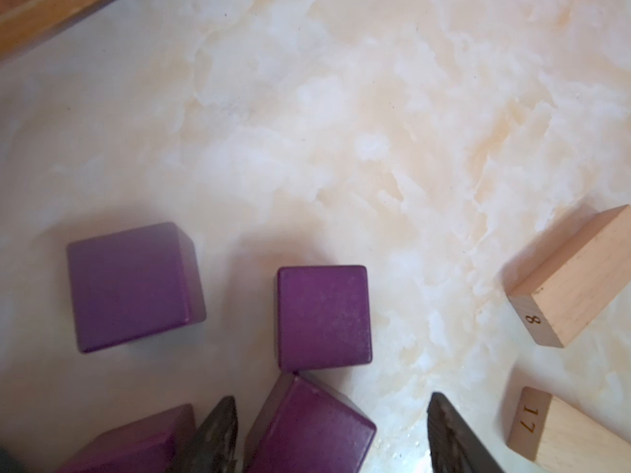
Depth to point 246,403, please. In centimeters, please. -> 11.9 centimeters.
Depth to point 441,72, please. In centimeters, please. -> 16.2 centimeters.
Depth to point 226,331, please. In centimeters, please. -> 12.3 centimeters.
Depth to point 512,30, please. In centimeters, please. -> 17.7 centimeters.
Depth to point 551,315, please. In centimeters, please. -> 13.1 centimeters.
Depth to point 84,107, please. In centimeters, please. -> 13.0 centimeters.
